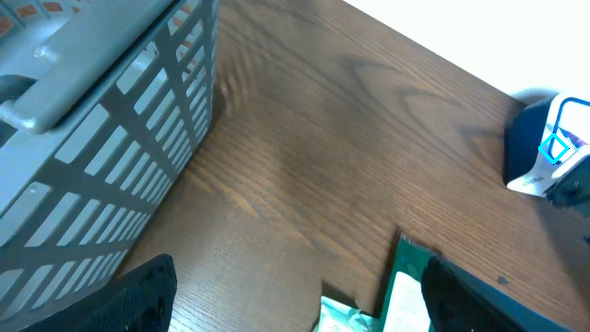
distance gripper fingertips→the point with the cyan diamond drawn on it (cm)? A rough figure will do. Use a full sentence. Measured at the fingertips, my distance to the point with the cyan diamond drawn on it is 42 cm.
